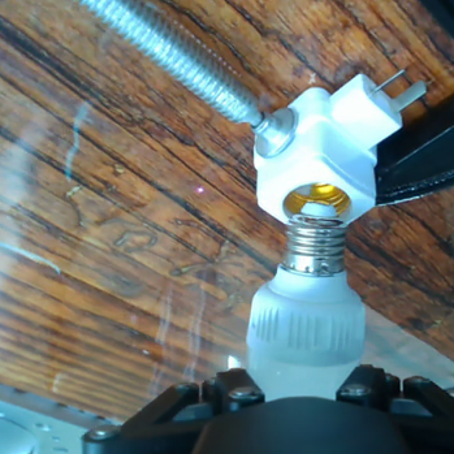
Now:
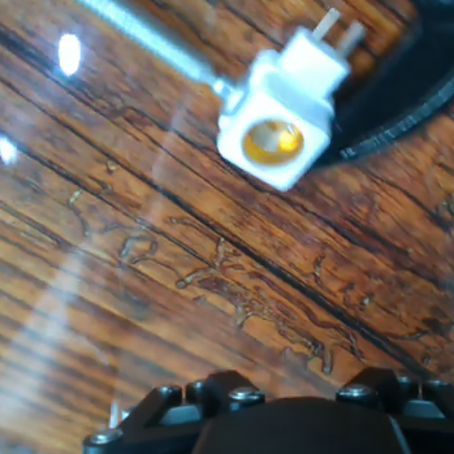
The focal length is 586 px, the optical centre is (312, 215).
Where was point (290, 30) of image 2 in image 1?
[344, 72]
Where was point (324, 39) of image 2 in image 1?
[382, 90]
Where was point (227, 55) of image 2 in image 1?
[269, 85]
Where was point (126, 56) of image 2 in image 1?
[155, 72]
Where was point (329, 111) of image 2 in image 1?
[373, 161]
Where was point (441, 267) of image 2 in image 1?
[437, 282]
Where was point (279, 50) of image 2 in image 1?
[329, 91]
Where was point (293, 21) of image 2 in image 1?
[349, 63]
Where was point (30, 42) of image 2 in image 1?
[42, 43]
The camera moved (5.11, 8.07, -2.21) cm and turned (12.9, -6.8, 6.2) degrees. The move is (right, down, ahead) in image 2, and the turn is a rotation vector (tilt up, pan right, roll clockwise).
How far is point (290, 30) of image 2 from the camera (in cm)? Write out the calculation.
In image 1: (344, 72)
Lens distortion: small
Corrected for the turn = (344, 72) rotated by (-12.9, 6.8, -6.2) degrees = (404, 199)
Disparity in y = 199 − 30 = 169 px
Pixels from centre = 199 − 215 = -16 px
Depth = (focal length × move down − pixels from centre × move ahead) / disparity = (586 × 8.07 − (-16) × (-2.21)) / 169 = (4729.02 − 35.36) / 169 = 4693.66 / 169 = 27.8 cm
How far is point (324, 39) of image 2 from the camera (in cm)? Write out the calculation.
In image 1: (382, 90)
Lens distortion: small
Corrected for the turn = (382, 90) rotated by (-12.9, 6.8, -6.2) degrees = (445, 212)
Disparity in y = 212 − 39 = 173 px
Pixels from centre = 212 − 215 = -3 px
Depth = (focal length × move down − pixels from centre × move ahead) / disparity = (586 × 8.07 − (-3) × (-2.21)) / 173 = (4729.02 − 6.63) / 173 = 4722.39 / 173 = 27.3 cm
